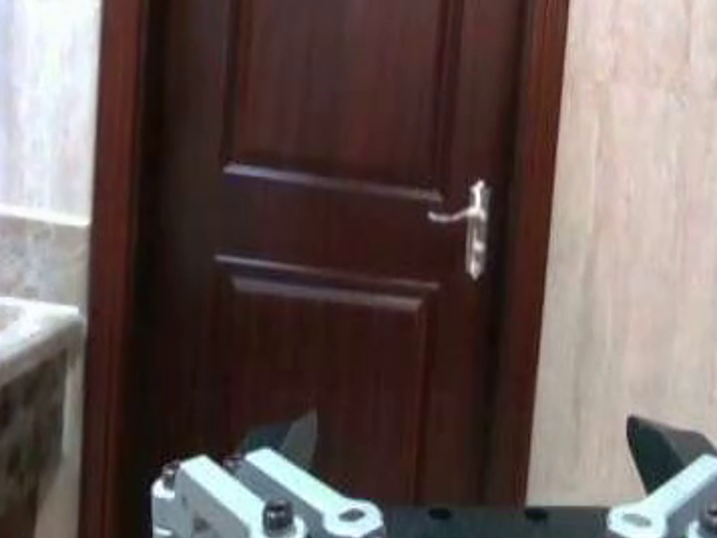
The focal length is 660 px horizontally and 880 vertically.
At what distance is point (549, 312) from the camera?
118.2 centimetres

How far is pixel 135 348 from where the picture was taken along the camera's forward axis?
1248mm

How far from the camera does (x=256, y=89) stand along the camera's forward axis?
126.5 cm

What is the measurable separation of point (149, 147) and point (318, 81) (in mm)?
316

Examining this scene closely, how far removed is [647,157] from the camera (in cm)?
115.3

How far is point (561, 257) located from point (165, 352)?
29.84 inches

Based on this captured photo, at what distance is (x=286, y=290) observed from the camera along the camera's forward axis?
4.232 feet

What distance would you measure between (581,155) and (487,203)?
19.6 cm

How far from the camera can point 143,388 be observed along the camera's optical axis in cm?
129.0

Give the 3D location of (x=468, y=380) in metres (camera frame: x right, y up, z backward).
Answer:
(0.220, -0.164, -1.290)

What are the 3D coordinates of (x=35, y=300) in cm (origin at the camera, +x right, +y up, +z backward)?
(-54.4, -3.7, -119.5)

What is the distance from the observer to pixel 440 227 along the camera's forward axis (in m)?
1.270

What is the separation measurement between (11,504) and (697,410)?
1.168 meters

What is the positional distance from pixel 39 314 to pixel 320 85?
0.558 metres

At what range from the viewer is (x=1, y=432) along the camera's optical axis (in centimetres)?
102.1

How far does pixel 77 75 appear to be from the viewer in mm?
1183

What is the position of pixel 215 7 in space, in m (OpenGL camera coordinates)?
(-0.265, 0.371, -1.254)

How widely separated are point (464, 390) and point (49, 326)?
0.727 m
